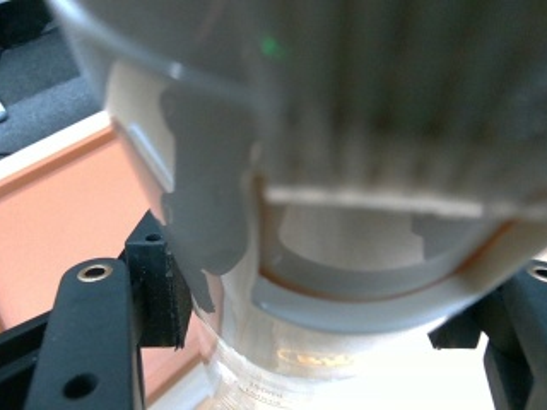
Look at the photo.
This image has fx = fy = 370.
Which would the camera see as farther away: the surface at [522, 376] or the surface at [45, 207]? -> The surface at [45, 207].
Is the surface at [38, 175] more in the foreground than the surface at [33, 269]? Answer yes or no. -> No.
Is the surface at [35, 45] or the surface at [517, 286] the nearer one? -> The surface at [517, 286].
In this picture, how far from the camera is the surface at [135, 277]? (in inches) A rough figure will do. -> 3in.
